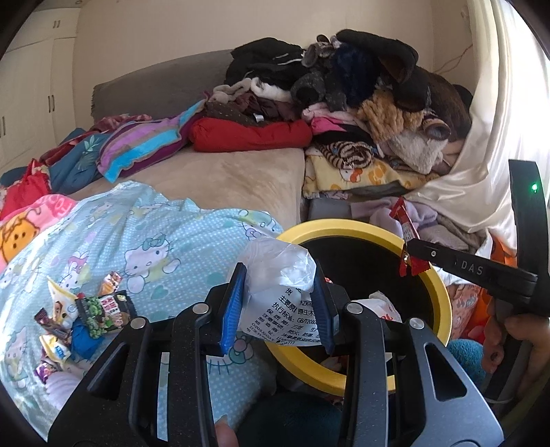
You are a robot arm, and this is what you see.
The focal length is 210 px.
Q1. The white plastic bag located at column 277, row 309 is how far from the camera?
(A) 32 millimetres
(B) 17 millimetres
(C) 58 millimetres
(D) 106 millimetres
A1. (D)

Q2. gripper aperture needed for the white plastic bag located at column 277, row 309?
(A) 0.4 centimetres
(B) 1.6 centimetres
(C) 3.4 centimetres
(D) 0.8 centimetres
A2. (C)

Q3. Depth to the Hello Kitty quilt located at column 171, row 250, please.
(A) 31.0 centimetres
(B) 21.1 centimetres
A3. (A)

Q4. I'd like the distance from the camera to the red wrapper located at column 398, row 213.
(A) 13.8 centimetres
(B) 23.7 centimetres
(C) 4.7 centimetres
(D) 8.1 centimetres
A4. (B)

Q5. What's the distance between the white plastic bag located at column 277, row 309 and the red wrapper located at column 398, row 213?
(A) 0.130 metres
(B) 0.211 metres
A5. (B)

